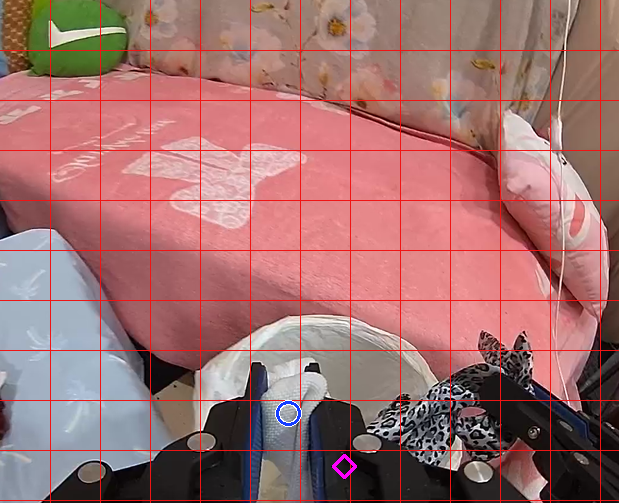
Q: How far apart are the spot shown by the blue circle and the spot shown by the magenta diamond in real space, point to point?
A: approx. 2.8 cm
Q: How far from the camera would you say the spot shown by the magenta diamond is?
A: approx. 6.9 cm
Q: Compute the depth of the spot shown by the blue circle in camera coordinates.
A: approx. 9.3 cm
